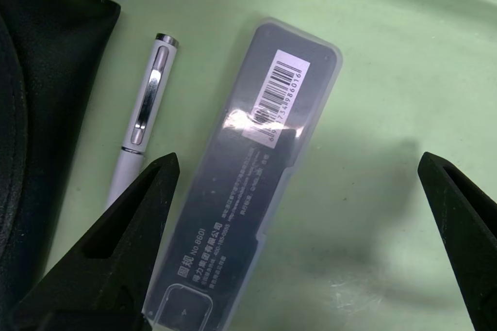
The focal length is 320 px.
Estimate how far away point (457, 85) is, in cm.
13.8
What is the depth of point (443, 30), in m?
0.14
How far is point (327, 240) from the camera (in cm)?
13.9
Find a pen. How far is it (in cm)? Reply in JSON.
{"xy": [165, 45], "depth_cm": 12.7}
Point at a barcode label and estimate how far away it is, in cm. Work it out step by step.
Location: (279, 90)
Opposite edges: (258, 142), (294, 56)
Size in the image = sqrt((294 - 258)**2 + (142 - 56)**2) = 93 px
Actual size ~ 3.5 cm
Depth = focal length * actual size / size in the image = 320 * 3.5 / 93 = 12.0 cm
